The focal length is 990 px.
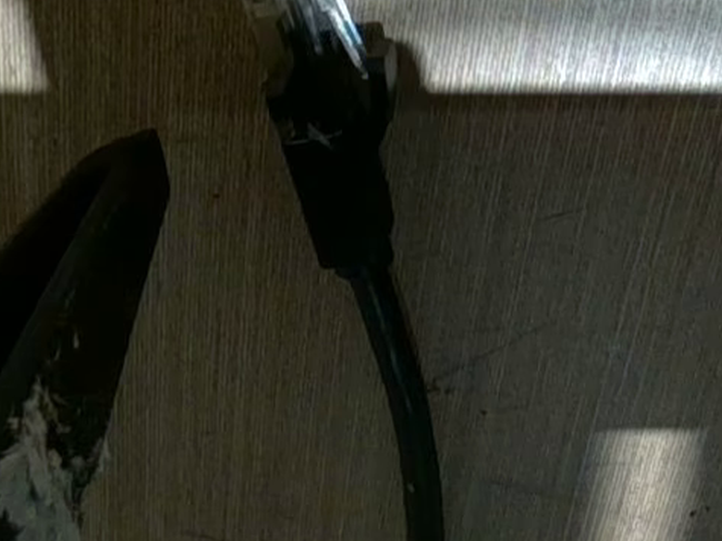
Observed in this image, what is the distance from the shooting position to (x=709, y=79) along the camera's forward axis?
131 mm

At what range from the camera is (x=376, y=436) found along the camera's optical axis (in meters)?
0.17

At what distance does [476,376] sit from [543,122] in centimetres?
4.3

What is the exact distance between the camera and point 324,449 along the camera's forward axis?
0.551 feet

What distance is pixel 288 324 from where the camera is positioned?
15.7 centimetres

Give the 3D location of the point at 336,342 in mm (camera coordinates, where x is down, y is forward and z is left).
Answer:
(11, 157, 4)

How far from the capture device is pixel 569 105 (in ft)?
0.44

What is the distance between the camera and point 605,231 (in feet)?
0.47

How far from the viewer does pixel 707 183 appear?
0.455ft

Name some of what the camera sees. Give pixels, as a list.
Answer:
- black ethernet cable [405, 417]

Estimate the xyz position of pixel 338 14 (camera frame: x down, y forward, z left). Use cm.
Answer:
(-3.3, 13.0, 0.3)

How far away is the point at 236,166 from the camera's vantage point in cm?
14.5

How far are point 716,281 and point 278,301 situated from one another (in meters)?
0.07

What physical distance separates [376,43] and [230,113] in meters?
0.02

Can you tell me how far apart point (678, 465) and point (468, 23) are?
8.2 centimetres

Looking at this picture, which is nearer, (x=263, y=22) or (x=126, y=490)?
(x=263, y=22)
